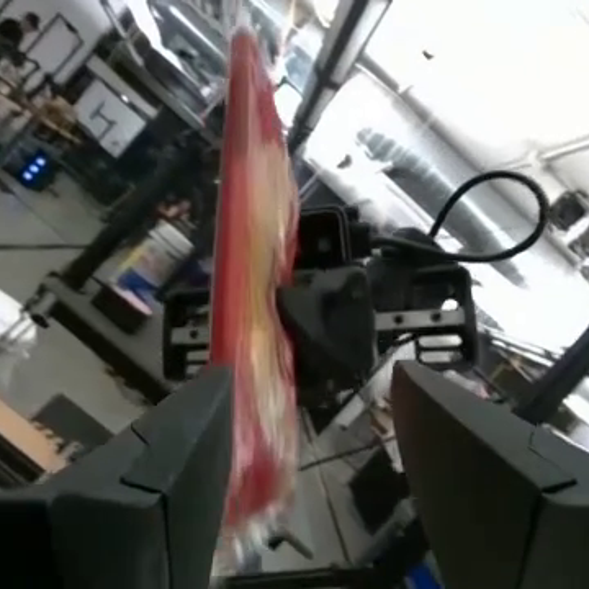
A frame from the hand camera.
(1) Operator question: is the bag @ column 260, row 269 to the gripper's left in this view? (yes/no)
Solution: yes
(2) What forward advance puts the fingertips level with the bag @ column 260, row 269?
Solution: That'd be 87 mm.
